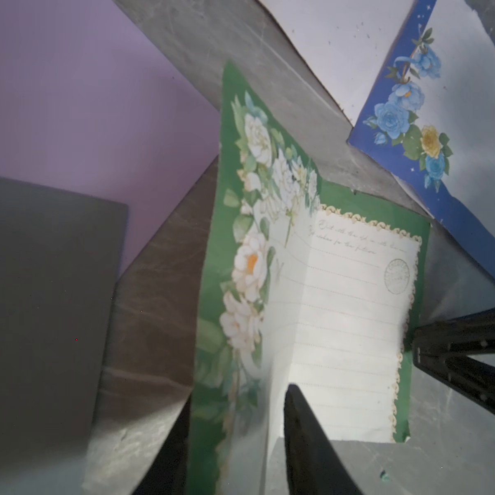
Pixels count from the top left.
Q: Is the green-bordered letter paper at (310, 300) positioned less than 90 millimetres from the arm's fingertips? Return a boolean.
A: True
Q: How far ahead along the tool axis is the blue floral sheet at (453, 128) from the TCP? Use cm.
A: 13 centimetres
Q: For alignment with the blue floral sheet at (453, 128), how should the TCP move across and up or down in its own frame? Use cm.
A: Right 14 centimetres, up 7 centimetres
